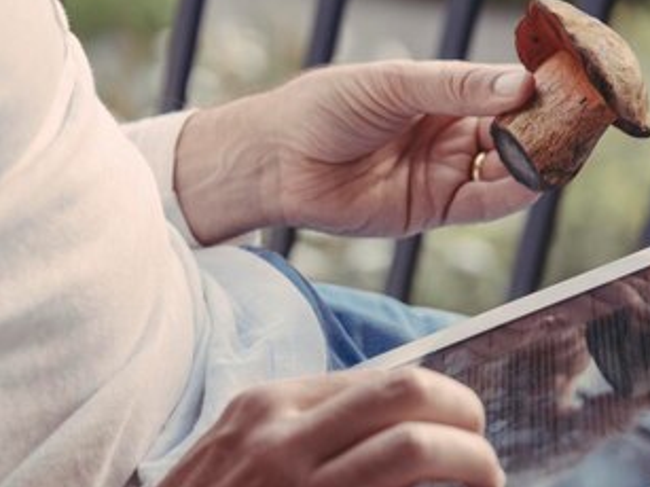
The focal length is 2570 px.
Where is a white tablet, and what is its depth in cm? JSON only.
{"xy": [615, 409], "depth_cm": 108.1}
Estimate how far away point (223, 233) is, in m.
1.42
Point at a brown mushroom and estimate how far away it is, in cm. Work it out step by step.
Pixel: (568, 94)
Opposite edges: (540, 191), (589, 15)
Size in pixels = √((589 - 540)² + (191 - 15)²) = 183 px
Real size ≈ 8.5 cm
Depth = focal length × real size / size in pixels = 2570 × 8.5 / 183 = 119.4 cm
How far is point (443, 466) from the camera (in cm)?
101.3
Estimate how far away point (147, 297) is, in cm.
118.5
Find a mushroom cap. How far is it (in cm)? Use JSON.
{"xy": [591, 56], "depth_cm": 118.3}
